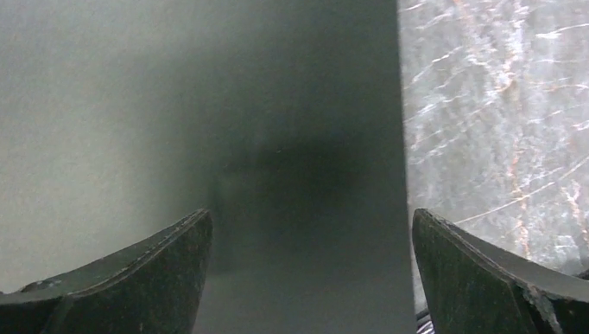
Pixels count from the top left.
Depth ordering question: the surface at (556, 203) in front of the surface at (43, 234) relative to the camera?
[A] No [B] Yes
[A] No
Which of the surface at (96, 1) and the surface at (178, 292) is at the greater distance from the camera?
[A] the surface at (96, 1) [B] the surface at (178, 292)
[A] the surface at (96, 1)
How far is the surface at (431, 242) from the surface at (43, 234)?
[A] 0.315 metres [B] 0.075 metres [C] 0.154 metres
[C] 0.154 metres
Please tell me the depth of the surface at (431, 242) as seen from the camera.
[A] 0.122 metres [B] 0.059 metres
[A] 0.122 metres
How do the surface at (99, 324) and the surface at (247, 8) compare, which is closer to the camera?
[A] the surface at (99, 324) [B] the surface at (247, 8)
[A] the surface at (99, 324)
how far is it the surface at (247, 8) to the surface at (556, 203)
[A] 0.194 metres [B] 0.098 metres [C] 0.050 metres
[A] 0.194 metres
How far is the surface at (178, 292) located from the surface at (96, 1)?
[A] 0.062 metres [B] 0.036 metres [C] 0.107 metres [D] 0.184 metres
[C] 0.107 metres
